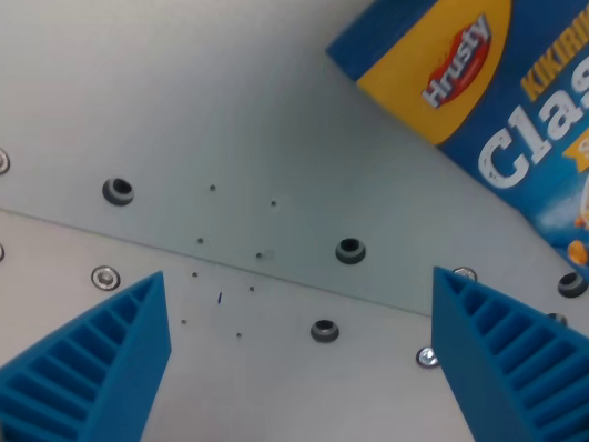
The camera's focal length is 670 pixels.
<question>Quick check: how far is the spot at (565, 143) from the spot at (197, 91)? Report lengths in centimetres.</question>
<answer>Looks like 18.8 cm.</answer>
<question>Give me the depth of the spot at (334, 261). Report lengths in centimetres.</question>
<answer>Estimated at 40.4 cm.</answer>
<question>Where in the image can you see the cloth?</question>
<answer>I can't see the cloth here.</answer>
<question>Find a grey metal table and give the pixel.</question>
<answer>(156, 76)</answer>
